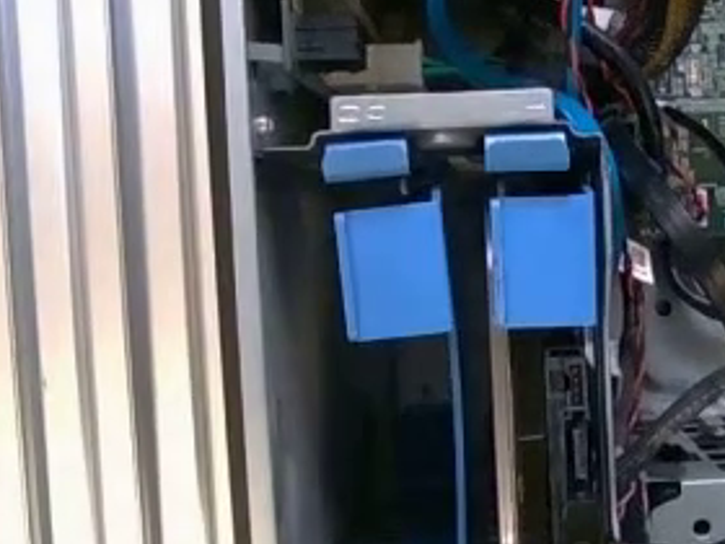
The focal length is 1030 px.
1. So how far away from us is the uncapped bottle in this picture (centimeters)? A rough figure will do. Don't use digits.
not in frame
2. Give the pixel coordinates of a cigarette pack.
cigarette pack not found
